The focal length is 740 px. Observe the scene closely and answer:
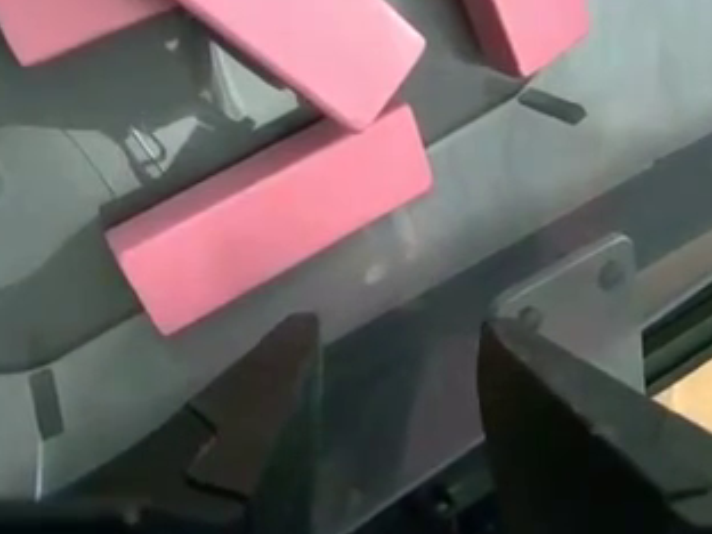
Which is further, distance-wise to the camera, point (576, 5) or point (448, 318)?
point (448, 318)

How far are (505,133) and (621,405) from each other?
14.7cm

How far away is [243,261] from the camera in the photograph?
6.84 inches

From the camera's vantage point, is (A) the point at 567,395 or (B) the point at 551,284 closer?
(A) the point at 567,395

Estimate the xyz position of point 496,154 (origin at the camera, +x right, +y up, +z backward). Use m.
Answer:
(0.041, 0.033, -0.215)

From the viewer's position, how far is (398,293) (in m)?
0.22

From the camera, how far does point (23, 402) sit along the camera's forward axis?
0.18 m

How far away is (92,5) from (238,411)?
0.10 metres

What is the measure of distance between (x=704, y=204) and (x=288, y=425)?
0.743ft

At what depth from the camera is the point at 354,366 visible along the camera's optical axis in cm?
21.4

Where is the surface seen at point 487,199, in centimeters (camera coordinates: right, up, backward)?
(3.9, 2.0, -21.9)

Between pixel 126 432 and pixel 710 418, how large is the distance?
0.24 metres

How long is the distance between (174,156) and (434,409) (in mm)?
87

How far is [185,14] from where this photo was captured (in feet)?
0.52

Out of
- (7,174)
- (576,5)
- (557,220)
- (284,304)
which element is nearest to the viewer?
(7,174)

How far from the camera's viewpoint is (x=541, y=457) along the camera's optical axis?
3.57 inches

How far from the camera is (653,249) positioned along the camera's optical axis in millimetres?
255

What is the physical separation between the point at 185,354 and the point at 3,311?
47 millimetres

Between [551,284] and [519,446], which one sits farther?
[551,284]

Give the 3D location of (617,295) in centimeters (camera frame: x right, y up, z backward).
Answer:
(8.0, -0.9, -23.1)

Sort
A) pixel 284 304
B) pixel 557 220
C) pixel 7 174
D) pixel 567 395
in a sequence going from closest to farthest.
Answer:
pixel 567 395 < pixel 7 174 < pixel 284 304 < pixel 557 220

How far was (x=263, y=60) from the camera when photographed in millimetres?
140

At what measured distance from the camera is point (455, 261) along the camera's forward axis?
0.733ft
